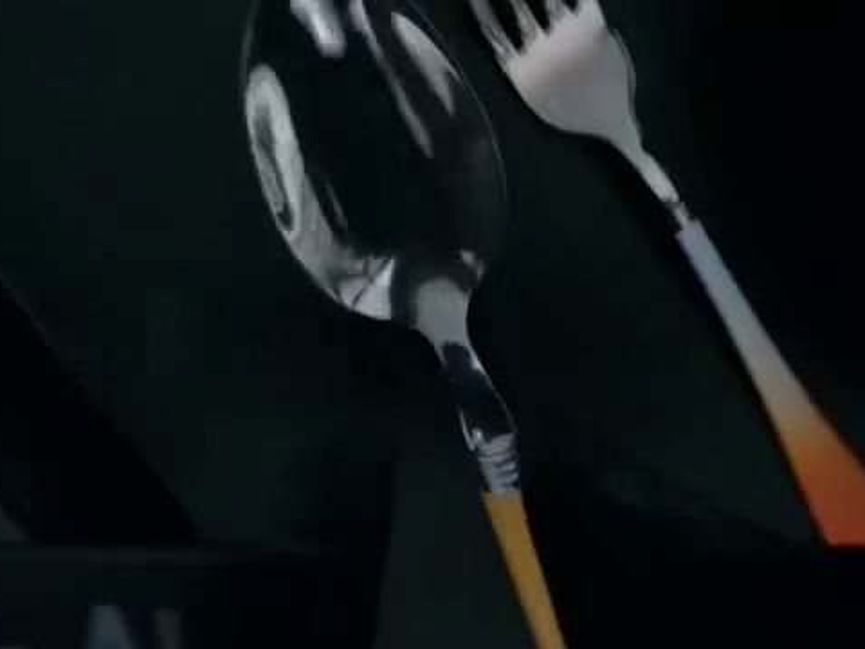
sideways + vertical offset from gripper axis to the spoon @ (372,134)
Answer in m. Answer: left: 0.017 m, up: 0.052 m
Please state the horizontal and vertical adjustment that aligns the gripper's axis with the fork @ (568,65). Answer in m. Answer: right: 0.020 m, up: 0.065 m
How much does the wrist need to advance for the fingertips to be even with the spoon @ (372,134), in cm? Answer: 2.3 cm
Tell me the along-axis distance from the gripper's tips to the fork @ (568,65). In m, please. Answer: 0.026 m
